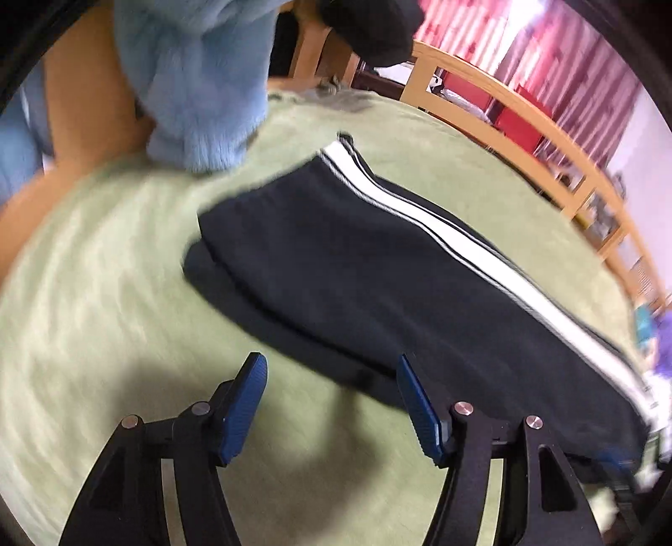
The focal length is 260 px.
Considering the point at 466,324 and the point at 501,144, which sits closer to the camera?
the point at 466,324

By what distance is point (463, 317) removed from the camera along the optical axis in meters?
0.195

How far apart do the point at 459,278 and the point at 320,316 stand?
5.52 inches

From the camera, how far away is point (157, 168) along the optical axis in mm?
215

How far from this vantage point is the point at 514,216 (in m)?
0.419

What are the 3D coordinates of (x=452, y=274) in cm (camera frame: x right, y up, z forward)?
(11.2, 1.6, 22.0)

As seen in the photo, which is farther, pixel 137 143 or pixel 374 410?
pixel 137 143

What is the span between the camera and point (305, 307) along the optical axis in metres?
0.164

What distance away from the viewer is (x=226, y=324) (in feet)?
0.524

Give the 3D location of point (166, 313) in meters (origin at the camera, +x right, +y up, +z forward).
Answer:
(-0.110, -0.014, 0.148)

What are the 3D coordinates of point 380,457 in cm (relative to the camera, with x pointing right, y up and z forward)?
(3.0, -10.3, 13.5)

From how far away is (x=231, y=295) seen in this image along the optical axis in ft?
0.541

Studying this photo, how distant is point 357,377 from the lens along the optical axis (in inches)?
6.21

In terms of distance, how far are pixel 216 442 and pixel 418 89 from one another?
0.872 metres

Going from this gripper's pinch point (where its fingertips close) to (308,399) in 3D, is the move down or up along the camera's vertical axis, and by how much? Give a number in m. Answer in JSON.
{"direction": "down", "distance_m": 0.030}

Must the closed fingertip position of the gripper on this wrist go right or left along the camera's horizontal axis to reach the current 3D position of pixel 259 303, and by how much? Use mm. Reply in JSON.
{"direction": "left", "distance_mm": 46}

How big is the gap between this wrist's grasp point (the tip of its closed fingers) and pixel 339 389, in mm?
36

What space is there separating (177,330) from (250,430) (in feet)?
0.258

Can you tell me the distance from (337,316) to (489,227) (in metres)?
0.331

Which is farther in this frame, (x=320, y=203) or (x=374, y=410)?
(x=320, y=203)

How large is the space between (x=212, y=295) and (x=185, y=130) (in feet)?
0.629

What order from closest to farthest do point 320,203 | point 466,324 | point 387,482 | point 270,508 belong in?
point 270,508, point 387,482, point 466,324, point 320,203

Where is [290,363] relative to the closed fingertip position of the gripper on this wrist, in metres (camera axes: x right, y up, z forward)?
(-0.025, -0.010, 0.026)

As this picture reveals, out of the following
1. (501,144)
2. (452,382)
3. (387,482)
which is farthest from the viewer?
(501,144)

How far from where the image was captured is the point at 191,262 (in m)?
0.167

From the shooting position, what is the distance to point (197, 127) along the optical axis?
20.5cm

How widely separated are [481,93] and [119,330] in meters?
2.090
